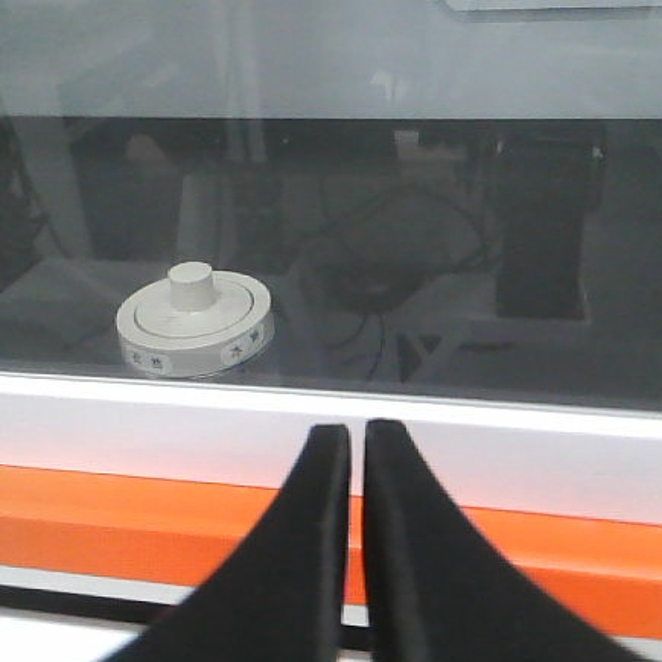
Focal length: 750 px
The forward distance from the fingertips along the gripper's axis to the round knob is 23.0 cm.
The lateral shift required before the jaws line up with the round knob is 7.3 cm left.
